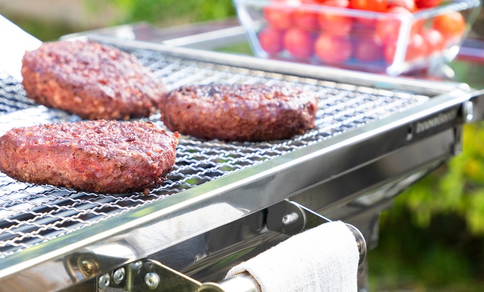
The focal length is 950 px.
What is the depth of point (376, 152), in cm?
61.1
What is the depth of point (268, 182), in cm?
53.7
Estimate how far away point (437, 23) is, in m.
0.835
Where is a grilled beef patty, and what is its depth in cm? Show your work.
Position in the image: (239, 112)
Opposite edges: (161, 111), (316, 111)
Span in the image = 316 - 161 = 155 px
Physical span ≈ 10.3 cm
Distance from the camera = focal length * physical span / span in the image = 950 * 10.3 / 155 = 63.1 cm
